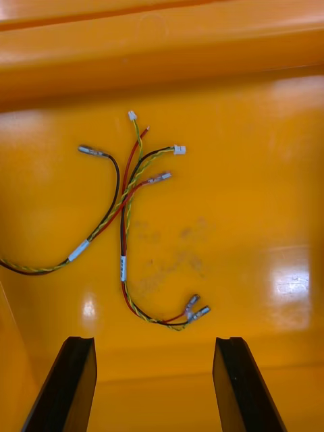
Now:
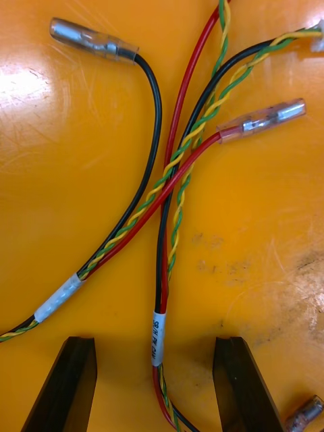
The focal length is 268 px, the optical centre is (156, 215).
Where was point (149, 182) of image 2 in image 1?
[116, 201]
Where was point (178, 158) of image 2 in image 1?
[127, 192]
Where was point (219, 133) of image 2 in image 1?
[141, 183]
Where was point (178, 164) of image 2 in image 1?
[127, 194]
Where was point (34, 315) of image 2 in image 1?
[68, 258]
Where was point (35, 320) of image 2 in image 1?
[69, 260]
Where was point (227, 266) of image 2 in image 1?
[151, 234]
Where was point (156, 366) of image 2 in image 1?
[123, 281]
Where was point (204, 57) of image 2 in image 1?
[134, 155]
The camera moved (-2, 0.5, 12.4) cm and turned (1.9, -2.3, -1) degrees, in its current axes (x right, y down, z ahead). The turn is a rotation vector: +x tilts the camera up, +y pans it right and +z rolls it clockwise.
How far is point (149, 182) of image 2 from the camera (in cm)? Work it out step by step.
Same point in image 1: (116, 201)
Lens distortion: small
Without the rotation = (116, 201) rotated by (-1.9, 2.3, 1) degrees = (127, 209)
Parallax in y = 209 - 182 = 27 px
Pixels from centre = 209 - 215 = -6 px
Depth = (focal length · move down - pixels from centre · move ahead) / parallax = (268 · 0.5 - (-6) · 12.4) / 27 = (134 - (-74.4)) / 27 = 208.4 / 27 = 7.7 cm
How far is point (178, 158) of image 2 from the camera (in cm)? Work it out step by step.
Same point in image 1: (127, 192)
Lens distortion: small
Without the rotation = (127, 192) rotated by (-1.9, 2.3, 1) degrees = (138, 201)
Parallax in y = 201 - 158 = 43 px
Pixels from centre = 201 - 215 = -14 px
Depth = (focal length · move down - pixels from centre · move ahead) / parallax = (268 · 0.5 - (-14) · 12.4) / 43 = (134 - (-173.6)) / 43 = 307.6 / 43 = 7.2 cm
